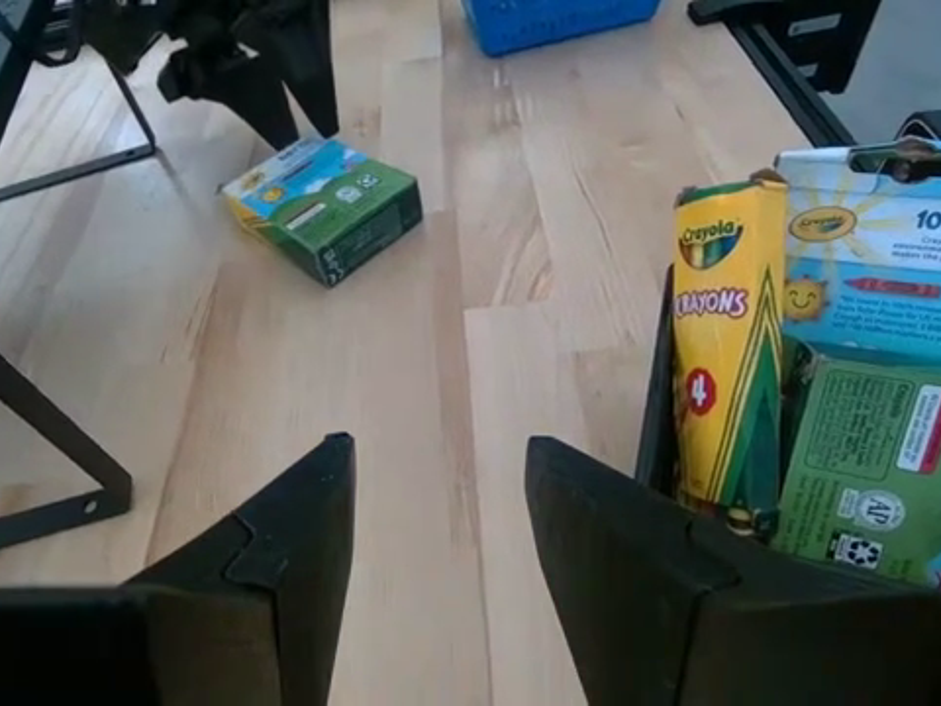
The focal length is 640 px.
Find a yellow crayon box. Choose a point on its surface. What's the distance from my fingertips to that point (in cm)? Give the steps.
Where the fingertips would meet: at (446, 469), depth ≈ 11.0 cm
Yellow crayon box: at (732, 214), depth ≈ 18.9 cm
Forward = object depth − fingertip depth = 18.9 − 11.0 = 7.9 cm
Right of the fingertips ≈ 9.3 cm
Down from the fingertips ≈ -6.2 cm
Straight-line distance = √(forward² + right² + down²) = √(7.9² + 9.3² + (-6.2)²) = 13.7 cm
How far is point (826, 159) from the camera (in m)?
0.189
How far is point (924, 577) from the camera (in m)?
0.161
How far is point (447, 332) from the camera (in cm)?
30.8
